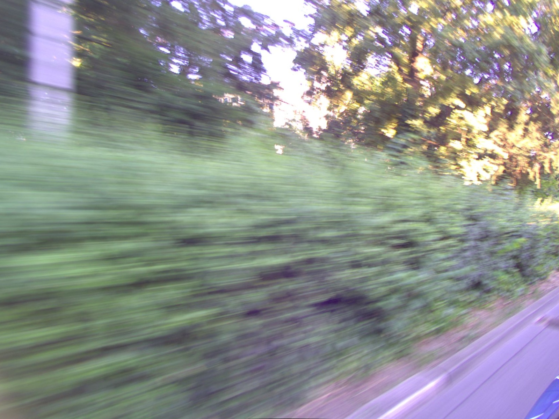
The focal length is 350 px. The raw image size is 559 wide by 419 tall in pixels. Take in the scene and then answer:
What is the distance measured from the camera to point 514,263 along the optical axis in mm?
5706

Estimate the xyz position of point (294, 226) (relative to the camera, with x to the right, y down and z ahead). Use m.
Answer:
(0.11, 0.11, 2.39)

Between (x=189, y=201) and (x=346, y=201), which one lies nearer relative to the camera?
(x=189, y=201)

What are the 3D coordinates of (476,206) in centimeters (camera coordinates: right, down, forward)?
(261, -4, 455)

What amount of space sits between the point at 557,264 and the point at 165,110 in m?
7.94

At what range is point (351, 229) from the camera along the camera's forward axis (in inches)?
108

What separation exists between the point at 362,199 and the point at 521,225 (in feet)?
12.2

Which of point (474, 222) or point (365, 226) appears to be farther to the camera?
point (474, 222)

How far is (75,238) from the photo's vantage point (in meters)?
1.70

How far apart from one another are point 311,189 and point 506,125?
9723 mm

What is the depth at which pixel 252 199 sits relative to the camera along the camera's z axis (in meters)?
2.45

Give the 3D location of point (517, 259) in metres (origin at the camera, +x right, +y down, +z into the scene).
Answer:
(4.25, 0.86, 6.10)

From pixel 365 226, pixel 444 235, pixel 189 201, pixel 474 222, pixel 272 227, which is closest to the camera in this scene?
pixel 189 201

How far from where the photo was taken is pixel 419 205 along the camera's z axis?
3.93 m

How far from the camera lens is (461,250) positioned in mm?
4269

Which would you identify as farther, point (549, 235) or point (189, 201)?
point (549, 235)

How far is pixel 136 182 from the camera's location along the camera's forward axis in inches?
72.8

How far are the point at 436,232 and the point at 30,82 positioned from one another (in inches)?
163

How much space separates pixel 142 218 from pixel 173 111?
9.24ft

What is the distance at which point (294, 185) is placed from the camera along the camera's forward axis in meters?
2.83

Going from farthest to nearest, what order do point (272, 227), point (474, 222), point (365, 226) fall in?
point (474, 222)
point (365, 226)
point (272, 227)

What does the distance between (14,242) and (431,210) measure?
3.61 m

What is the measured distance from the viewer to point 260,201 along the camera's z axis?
8.16 feet
